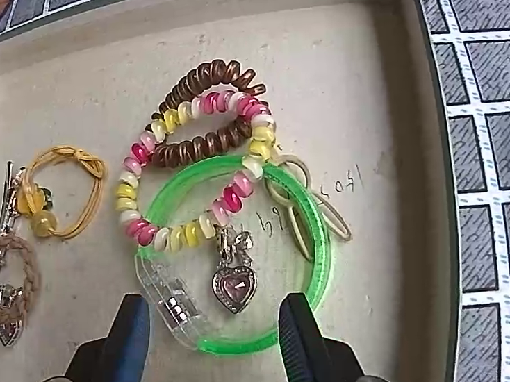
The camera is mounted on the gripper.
Judging by the image, how wide do you think the heart pendant at pixel (232, 285) is? Roughly is fine. Answer in a sentence.
I'd put it at 2 cm.

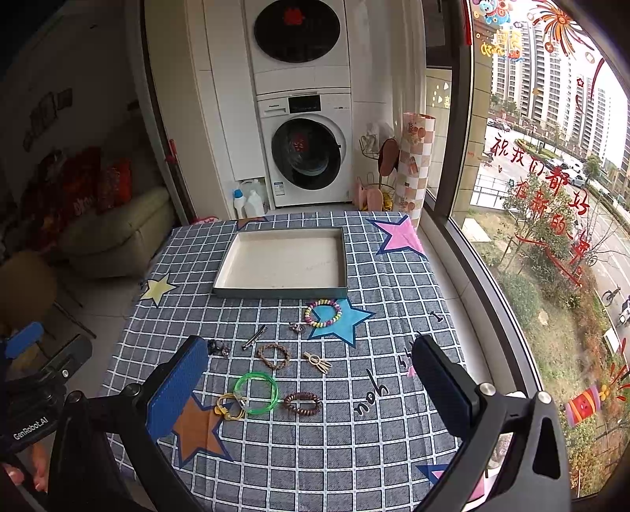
Judging by the image, how wide do you think the tray is? Roughly is fine. Answer in a sentence.
I'd put it at 31 cm.

